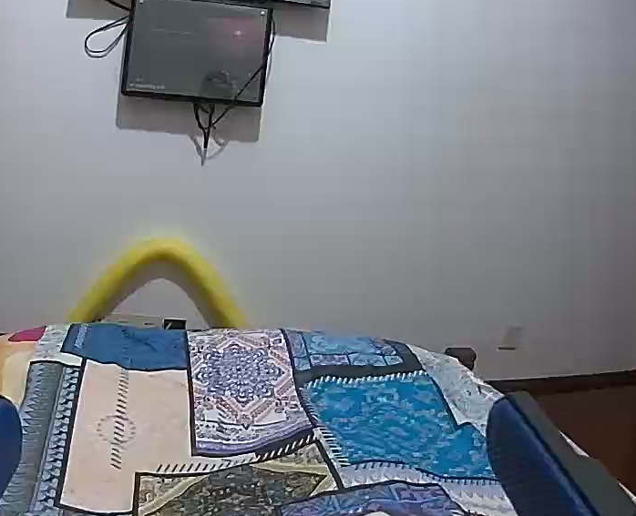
Looking through the camera, the point at (x=290, y=427) is about 76cm away.
The additional distance from the camera to the point at (x=494, y=263), beyond the point at (x=270, y=188), is 27cm.
The distance separating the point at (x=494, y=25) and the point at (x=270, y=188) is roughly 95cm.
